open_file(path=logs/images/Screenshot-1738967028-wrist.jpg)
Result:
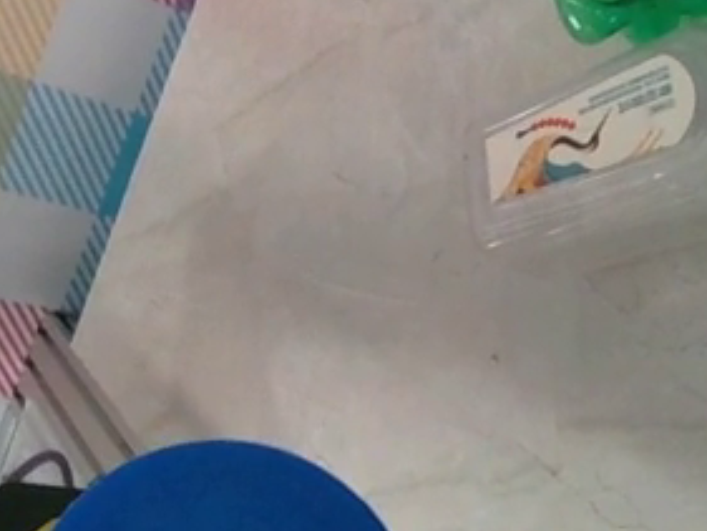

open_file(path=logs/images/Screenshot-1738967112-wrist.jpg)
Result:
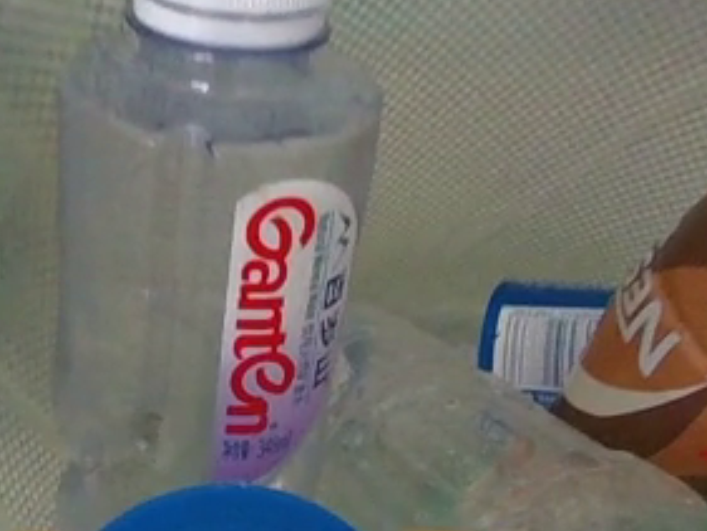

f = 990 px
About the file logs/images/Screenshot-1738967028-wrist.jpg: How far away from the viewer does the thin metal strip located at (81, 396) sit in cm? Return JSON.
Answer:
{"estimate_cm": 70}
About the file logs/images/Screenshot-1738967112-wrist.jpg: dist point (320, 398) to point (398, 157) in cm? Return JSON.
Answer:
{"estimate_cm": 10}
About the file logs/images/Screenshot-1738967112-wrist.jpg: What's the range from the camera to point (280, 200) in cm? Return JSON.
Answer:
{"estimate_cm": 15}
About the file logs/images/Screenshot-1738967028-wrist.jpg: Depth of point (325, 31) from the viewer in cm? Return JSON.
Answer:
{"estimate_cm": 56}
